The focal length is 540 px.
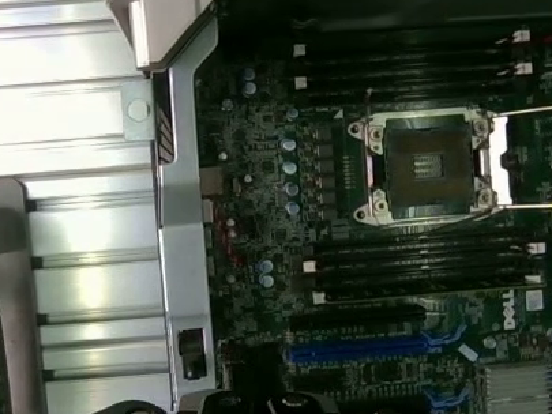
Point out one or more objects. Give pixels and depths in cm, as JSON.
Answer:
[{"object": "case wall", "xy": [173, 214], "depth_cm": 20.3}]

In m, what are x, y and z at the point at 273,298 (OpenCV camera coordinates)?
(-0.002, 0.060, 0.355)

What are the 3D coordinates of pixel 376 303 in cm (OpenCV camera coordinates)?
(6.6, 6.3, 36.3)

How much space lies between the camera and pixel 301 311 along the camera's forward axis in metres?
0.357

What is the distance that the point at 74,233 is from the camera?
0.355m

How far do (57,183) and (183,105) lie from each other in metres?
0.180

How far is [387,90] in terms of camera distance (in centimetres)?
35.8

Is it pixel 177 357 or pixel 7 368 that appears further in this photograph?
pixel 7 368

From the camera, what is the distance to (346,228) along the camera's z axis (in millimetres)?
359

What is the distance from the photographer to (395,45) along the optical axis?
35.7 cm

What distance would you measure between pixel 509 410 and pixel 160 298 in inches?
9.60

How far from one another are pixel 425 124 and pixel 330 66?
0.242 feet

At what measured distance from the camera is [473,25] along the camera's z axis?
36.1cm

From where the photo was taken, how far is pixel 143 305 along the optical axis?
14.23 inches

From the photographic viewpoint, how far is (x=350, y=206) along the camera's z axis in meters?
0.359

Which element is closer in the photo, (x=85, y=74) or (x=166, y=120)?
(x=166, y=120)

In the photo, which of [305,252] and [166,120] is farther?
[305,252]

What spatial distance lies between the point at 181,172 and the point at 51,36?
203 mm
